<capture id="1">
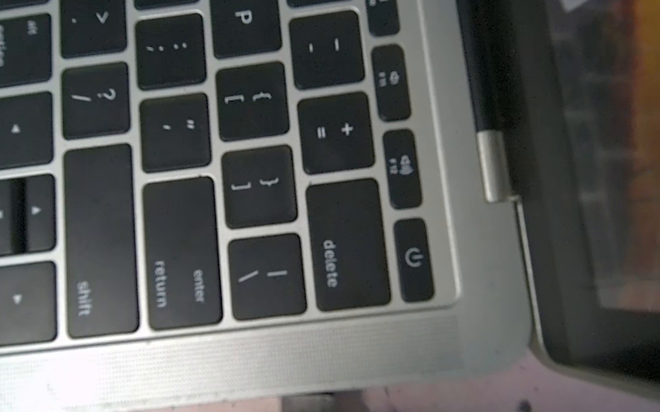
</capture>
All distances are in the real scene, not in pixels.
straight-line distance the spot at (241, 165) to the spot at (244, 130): 8 millimetres
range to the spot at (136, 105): 99 millimetres
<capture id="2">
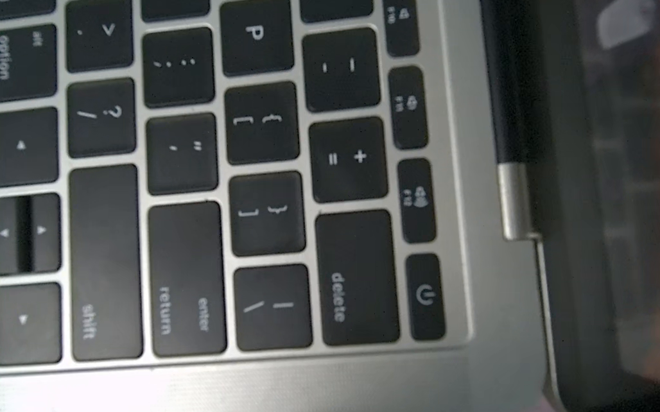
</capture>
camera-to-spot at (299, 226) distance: 92 millimetres
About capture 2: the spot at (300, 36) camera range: 94 millimetres
